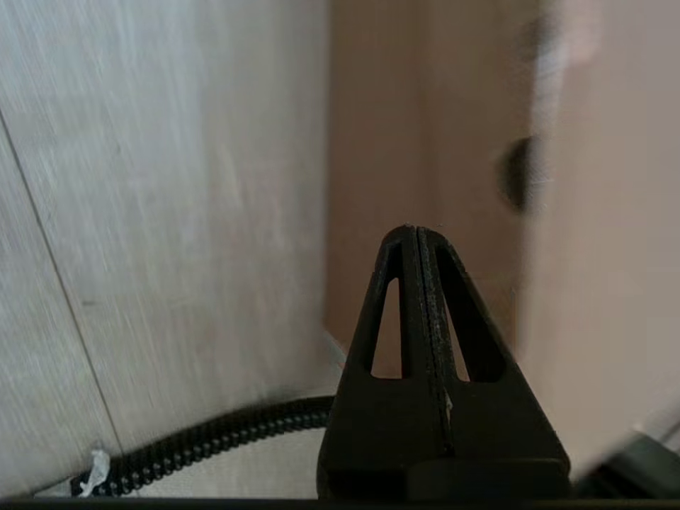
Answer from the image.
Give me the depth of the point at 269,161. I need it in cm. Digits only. 27.6
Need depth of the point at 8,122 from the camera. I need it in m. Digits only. 0.210
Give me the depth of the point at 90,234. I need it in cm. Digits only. 24.5
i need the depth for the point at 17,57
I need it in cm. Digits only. 20.3
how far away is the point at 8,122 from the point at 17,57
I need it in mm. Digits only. 28
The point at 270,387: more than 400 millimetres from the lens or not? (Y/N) N
